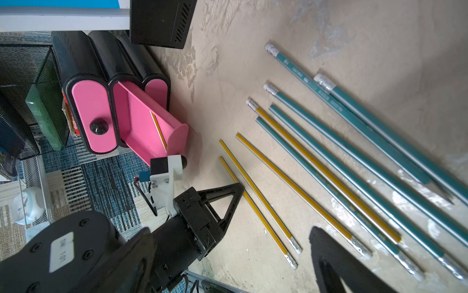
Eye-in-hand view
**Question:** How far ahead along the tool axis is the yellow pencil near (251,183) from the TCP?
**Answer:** 13.7 centimeters

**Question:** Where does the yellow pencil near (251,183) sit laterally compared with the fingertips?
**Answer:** right 2.9 centimeters

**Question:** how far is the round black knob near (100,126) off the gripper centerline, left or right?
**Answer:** left 27.2 centimeters

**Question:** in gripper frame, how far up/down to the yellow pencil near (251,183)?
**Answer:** down 7.3 centimeters

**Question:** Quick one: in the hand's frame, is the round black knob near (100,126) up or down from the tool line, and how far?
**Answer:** down 3.1 centimeters

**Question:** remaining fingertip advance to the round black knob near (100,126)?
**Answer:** 25.3 centimeters

